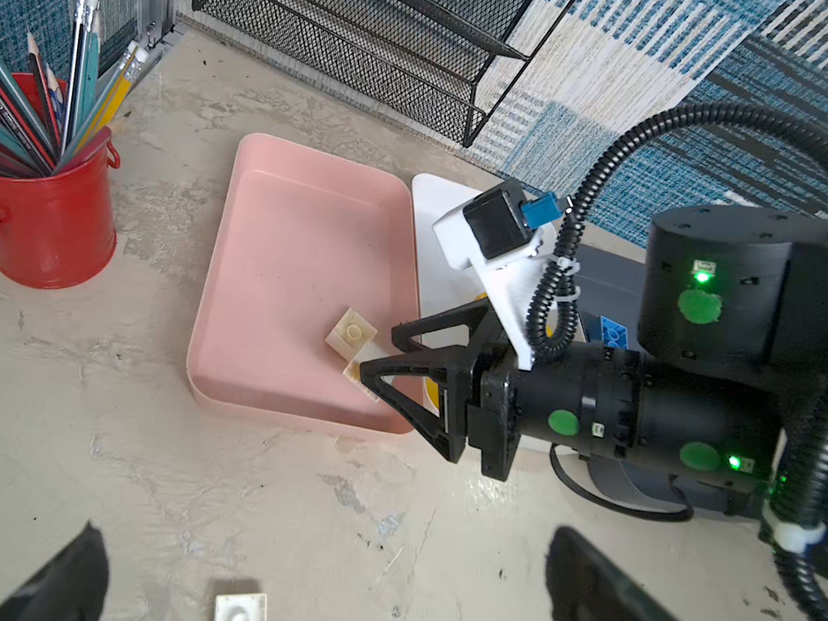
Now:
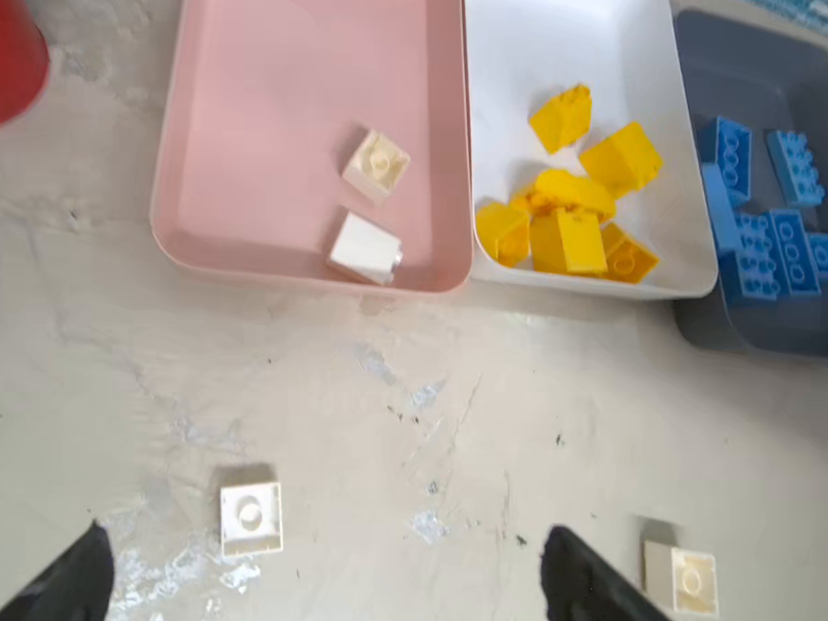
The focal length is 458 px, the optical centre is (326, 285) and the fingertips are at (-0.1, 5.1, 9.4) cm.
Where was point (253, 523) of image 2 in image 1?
out of view
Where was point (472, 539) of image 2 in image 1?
out of view
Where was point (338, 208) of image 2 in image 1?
[321, 364]
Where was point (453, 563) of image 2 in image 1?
out of view
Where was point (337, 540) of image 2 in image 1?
out of view
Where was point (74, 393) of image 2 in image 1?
[99, 503]
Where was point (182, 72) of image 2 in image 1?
[216, 259]
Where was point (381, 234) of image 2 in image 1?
[356, 385]
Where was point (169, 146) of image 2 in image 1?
[202, 310]
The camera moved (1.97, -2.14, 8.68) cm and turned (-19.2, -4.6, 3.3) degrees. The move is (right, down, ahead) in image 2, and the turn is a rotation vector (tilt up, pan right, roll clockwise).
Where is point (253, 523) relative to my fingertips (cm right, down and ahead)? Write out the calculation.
Match in image 1: out of view, so can't triangulate
Estimated depth ≈ 23.9 cm
Right of the camera ≈ -3.8 cm
Down from the camera ≈ 11.7 cm
From the fingertips = (right, down, depth) − fingertips = (-3.8, 11.7, 23.9) − (-0.1, 5.1, 9.4) = (-3.7, 6.6, 14.5) cm
Between the fingers? no
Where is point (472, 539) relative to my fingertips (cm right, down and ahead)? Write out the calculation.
Match in image 1: out of view, so can't triangulate
Estimated depth ≈ 27.4 cm
Right of the camera ≈ 8.8 cm
Down from the camera ≈ 14.3 cm
From the fingertips = (right, down, depth) − fingertips = (8.8, 14.3, 27.4) − (-0.1, 5.1, 9.4) = (8.9, 9.2, 18.0) cm
Between the fingers? no
